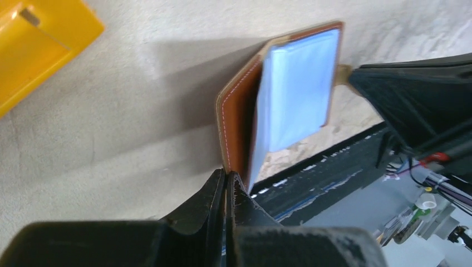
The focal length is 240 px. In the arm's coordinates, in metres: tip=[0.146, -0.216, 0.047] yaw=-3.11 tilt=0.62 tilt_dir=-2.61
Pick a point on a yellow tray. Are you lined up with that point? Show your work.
Yellow tray: at (49, 28)
Going straight down, the gripper lands at: (197, 141)
Gap right in the image: about -0.061 m
Gap up in the image: about 0.088 m
Image right, in the arm's axes = (cos(yaw), sin(yaw)) = (cos(-3.11), sin(-3.11)) = (-1.000, -0.032)
Image up, in the arm's axes = (-sin(yaw), cos(yaw)) = (0.032, -1.000)
Move = gap right * image right + gap up * image up = -0.061 * (-1.000, -0.032) + 0.088 * (0.032, -1.000) = (0.064, -0.086) m
New position = tip + move = (0.146, -0.216) + (0.064, -0.086) = (0.210, -0.302) m
Distance to move = sqrt(0.064^2 + (-0.086)^2) = 0.107 m
Lined up (within 0.02 m)? 0.107 >= 0.02, so no
